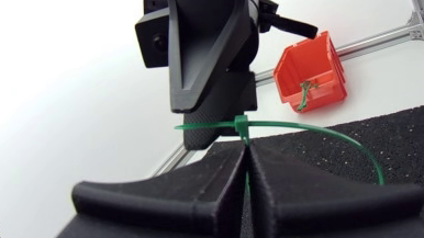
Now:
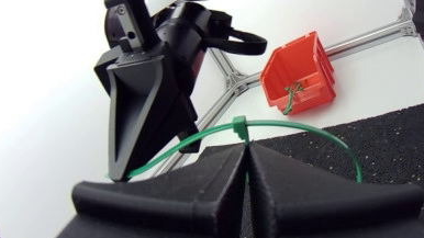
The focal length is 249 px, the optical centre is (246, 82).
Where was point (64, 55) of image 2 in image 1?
[73, 43]
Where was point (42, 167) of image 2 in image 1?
[45, 156]
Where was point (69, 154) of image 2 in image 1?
[75, 144]
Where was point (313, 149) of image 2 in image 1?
[327, 145]
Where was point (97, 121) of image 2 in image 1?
[104, 112]
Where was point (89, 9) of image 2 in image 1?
out of view
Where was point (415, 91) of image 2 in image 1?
out of view
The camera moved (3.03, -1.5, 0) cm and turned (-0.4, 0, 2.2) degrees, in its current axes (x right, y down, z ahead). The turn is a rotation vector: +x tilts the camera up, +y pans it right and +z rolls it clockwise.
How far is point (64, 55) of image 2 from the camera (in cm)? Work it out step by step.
Same point in image 1: (73, 43)
Lens distortion: too large to triangulate
Depth ≈ 53.9 cm
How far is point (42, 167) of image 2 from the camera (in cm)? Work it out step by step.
Same point in image 1: (45, 156)
Lens distortion: too large to triangulate
Depth ≈ 42.0 cm
